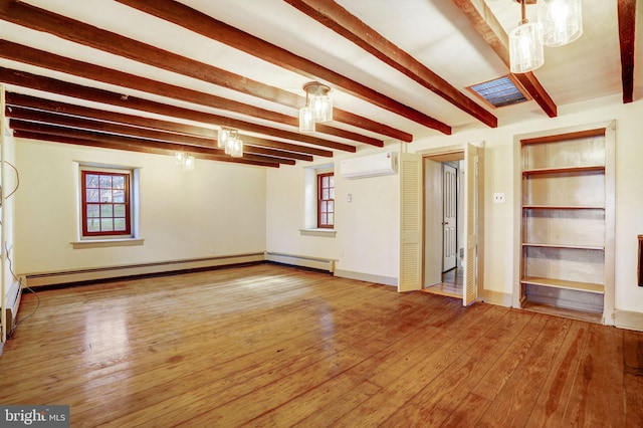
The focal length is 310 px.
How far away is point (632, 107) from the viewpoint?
10.3 ft

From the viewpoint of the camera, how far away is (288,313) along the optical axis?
3619 mm

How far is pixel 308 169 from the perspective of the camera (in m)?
6.55

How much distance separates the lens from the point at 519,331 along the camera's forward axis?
3068mm

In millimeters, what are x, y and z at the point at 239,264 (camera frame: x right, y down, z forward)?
(-1801, 1116, 6875)

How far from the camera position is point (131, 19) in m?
1.89

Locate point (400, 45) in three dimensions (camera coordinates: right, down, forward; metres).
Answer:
(0.56, -1.19, 2.20)

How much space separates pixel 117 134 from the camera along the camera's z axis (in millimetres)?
4184

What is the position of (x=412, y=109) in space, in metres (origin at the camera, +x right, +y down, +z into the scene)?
(1.03, -1.19, 3.55)

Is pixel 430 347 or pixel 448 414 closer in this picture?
pixel 448 414

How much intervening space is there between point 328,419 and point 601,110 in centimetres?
398

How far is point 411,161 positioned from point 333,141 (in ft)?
4.36

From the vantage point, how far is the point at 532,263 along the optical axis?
3984mm

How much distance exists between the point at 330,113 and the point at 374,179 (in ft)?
8.76

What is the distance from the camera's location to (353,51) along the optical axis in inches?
89.5

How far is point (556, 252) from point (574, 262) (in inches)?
7.9

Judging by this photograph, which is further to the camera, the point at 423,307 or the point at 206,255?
the point at 206,255

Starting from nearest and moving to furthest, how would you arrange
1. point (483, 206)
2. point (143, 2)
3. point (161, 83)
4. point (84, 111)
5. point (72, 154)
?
point (143, 2)
point (161, 83)
point (84, 111)
point (483, 206)
point (72, 154)

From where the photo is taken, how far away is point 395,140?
5004 mm

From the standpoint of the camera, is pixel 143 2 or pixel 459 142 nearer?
pixel 143 2

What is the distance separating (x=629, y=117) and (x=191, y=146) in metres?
5.73

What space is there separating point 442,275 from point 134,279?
5339mm

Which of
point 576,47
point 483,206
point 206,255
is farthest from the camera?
point 206,255
